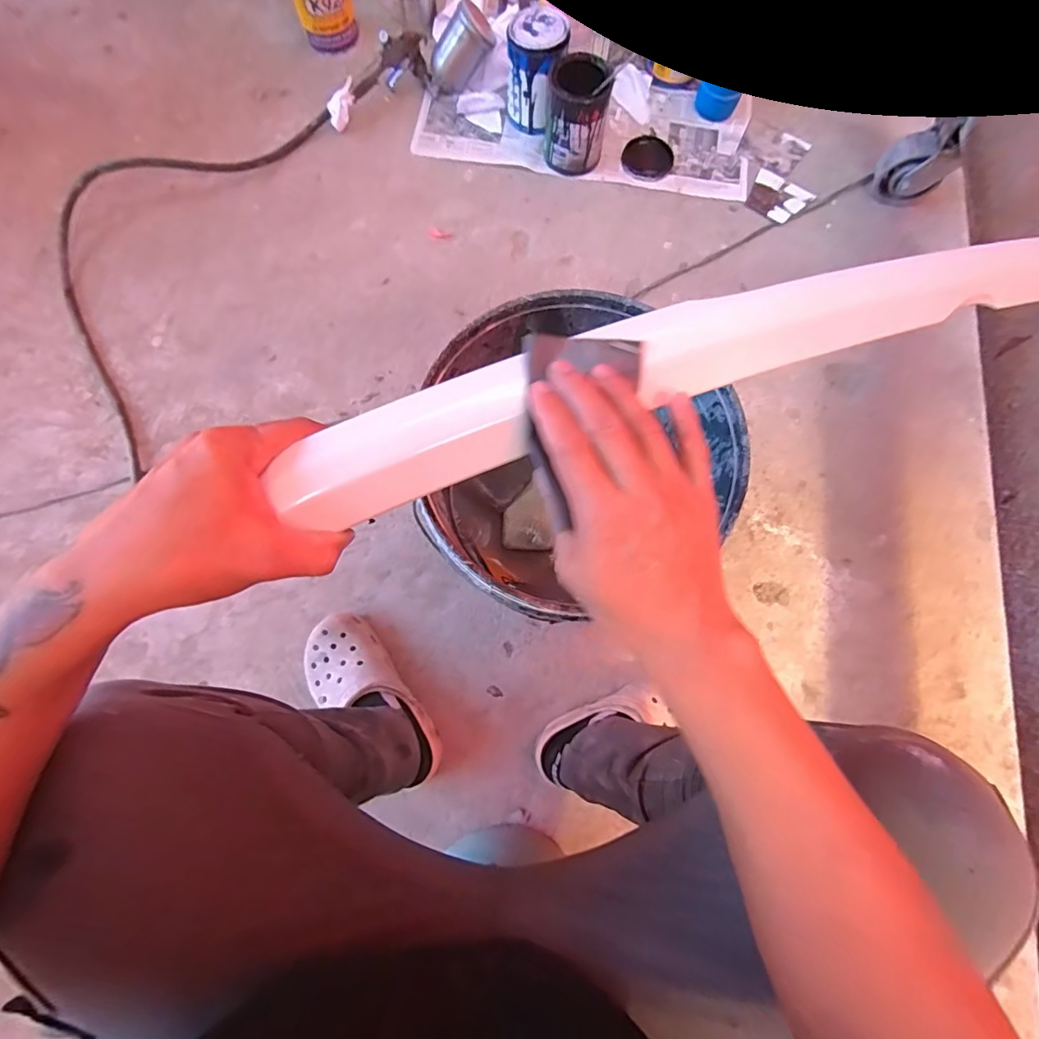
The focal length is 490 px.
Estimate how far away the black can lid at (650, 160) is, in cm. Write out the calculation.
Edges: (620, 157), (674, 157)
Real size ~ 10.0 cm
Size in the image = 674 - 620 = 54 px
Depth = focal length * real size / size in the image = 490 * 10.0 / 54 = 90.7 cm
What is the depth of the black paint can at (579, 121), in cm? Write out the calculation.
Edges: (586, 52), (564, 175)
Real size ~ 21.5 cm
Size in the image = sqrt((586 - 564)**2 + (175 - 52)**2) = 125 px
Depth = focal length * real size / size in the image = 490 * 21.5 / 125 = 84.3 cm
